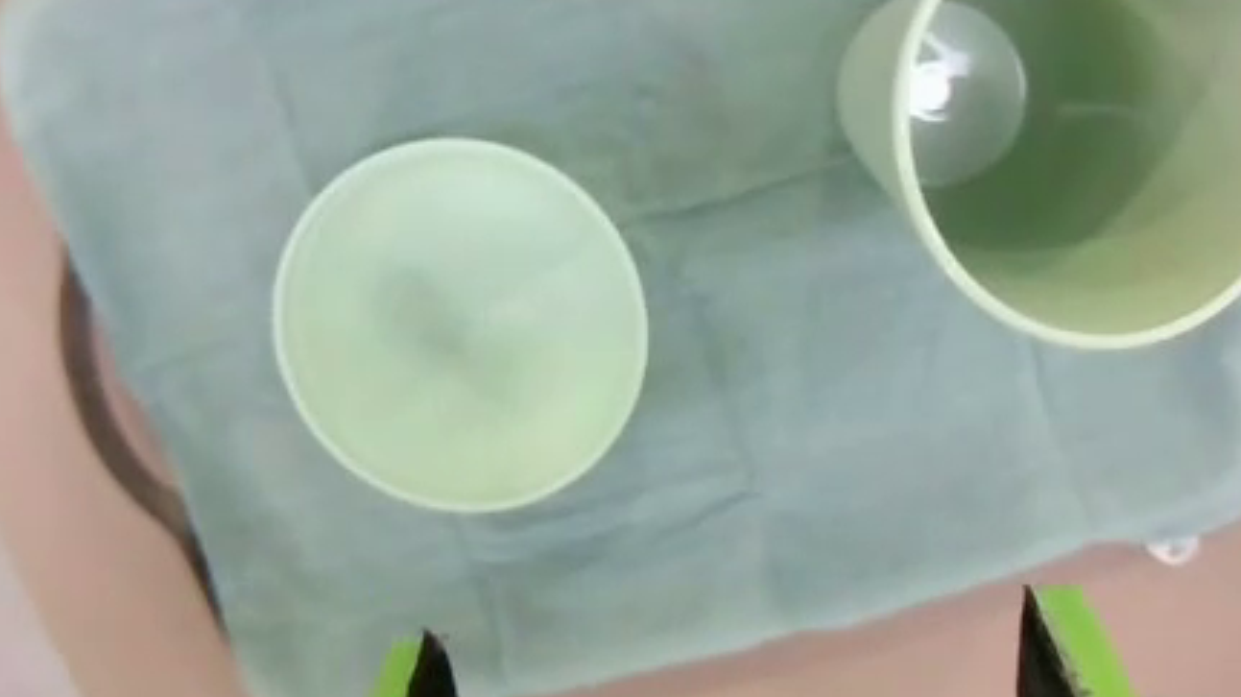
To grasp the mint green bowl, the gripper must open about 11.8 cm.
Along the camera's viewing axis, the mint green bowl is 33.0 cm out.
